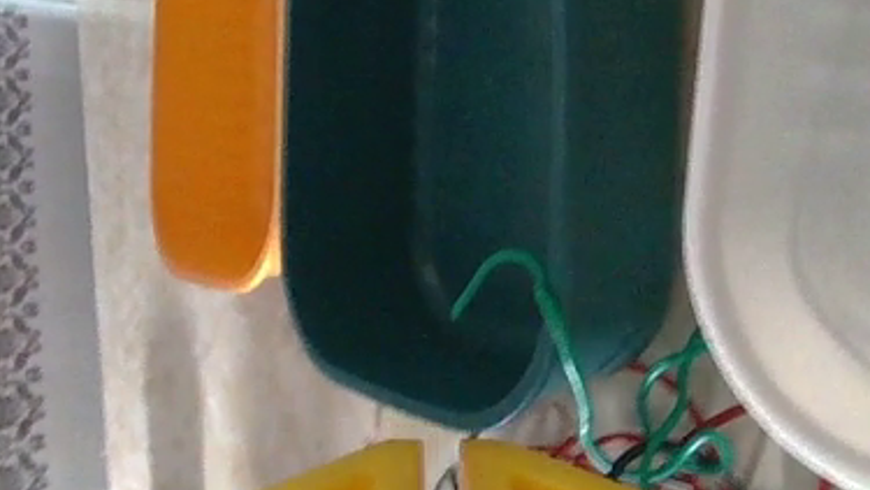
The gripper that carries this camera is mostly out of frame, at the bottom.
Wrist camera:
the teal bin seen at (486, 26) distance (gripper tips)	29.0 cm
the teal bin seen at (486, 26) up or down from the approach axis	down
